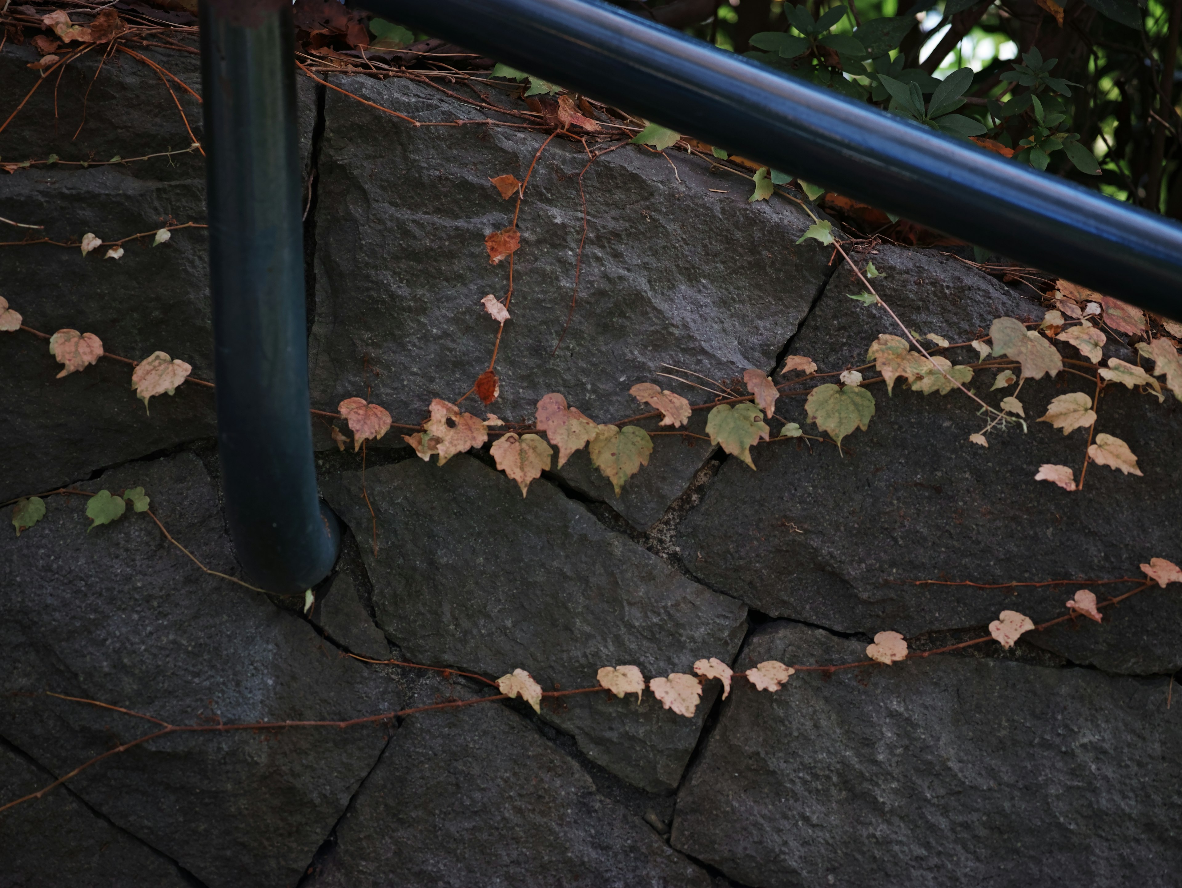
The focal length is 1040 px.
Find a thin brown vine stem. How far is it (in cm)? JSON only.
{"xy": [908, 331], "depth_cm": 72.7}
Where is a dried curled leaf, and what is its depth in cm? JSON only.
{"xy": [1025, 348], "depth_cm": 69.9}
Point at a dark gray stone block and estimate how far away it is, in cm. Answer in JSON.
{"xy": [538, 601], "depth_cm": 71.4}
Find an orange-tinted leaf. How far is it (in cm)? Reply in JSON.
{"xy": [564, 426], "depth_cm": 70.7}
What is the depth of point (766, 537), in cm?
72.3
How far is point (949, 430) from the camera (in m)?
0.718
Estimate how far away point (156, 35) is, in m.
0.736
